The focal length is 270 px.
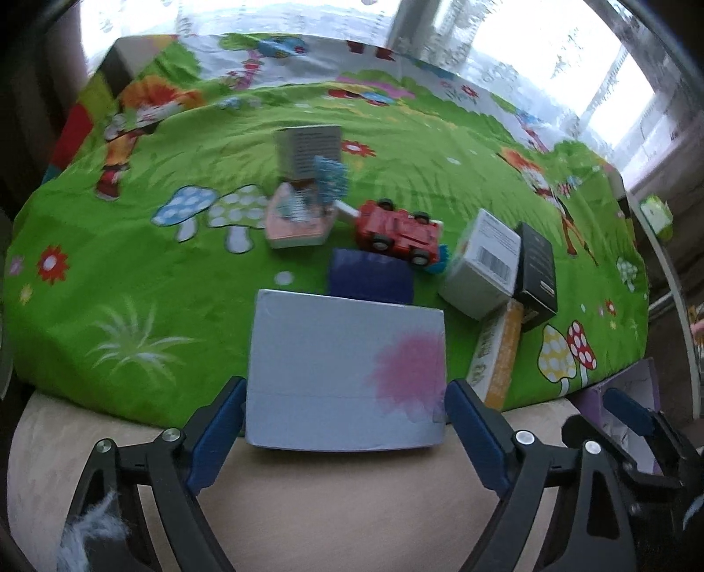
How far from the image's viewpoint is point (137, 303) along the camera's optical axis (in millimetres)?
129

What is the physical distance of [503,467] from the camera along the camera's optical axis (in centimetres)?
6.0

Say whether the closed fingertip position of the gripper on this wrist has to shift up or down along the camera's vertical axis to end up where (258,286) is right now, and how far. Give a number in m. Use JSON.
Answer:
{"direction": "up", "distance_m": 0.046}

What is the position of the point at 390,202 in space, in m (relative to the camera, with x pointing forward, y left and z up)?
(0.171, -0.029, 0.068)

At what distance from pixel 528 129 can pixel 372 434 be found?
698 millimetres

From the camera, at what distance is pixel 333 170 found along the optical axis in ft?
0.484

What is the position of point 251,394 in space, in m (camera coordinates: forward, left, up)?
(0.098, 0.037, -0.035)

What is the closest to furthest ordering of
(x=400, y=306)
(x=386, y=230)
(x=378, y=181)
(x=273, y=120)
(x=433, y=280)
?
(x=400, y=306) < (x=386, y=230) < (x=433, y=280) < (x=378, y=181) < (x=273, y=120)

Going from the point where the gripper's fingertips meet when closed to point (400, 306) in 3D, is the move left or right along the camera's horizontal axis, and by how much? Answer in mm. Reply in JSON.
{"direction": "right", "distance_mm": 25}

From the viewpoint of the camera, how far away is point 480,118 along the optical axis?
403 mm

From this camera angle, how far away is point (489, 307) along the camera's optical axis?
0.528 ft

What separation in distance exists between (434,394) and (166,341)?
0.476 ft

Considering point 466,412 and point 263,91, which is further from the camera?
point 263,91

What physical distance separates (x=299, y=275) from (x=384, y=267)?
0.172ft

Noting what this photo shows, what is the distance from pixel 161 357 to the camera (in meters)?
0.124

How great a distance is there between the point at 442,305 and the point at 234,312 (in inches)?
5.32

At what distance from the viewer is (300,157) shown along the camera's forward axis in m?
0.171

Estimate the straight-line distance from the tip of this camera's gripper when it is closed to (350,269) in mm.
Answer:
57

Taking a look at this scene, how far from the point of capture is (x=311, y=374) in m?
0.106

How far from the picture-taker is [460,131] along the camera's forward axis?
34.9 cm

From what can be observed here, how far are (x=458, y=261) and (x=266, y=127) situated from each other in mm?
241

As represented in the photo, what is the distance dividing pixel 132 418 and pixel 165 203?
15.8cm

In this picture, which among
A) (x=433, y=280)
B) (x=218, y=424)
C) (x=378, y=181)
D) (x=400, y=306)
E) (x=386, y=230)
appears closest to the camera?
(x=218, y=424)

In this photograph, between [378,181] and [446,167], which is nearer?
[378,181]

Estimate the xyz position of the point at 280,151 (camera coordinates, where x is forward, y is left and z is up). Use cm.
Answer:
(18.1, 5.1, 11.8)

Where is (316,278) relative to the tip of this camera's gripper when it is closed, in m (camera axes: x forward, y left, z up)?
(0.038, 0.019, 0.051)

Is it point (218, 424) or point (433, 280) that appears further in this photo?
point (433, 280)
